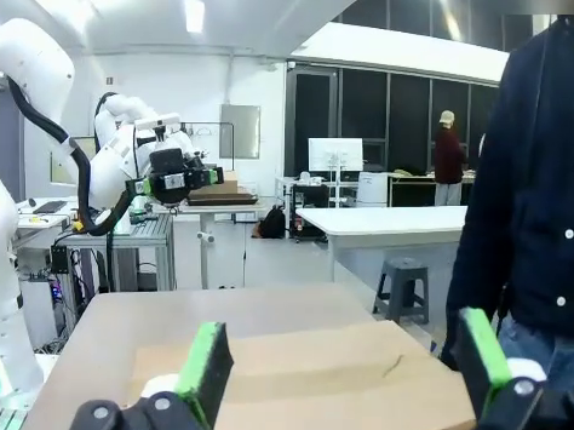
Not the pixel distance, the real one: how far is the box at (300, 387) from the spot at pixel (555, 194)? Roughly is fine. 0.4 m
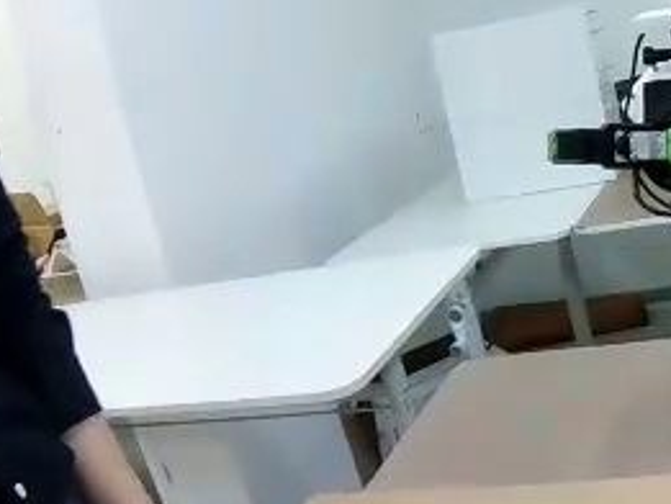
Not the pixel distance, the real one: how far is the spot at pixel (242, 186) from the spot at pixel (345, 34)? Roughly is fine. 0.8 m
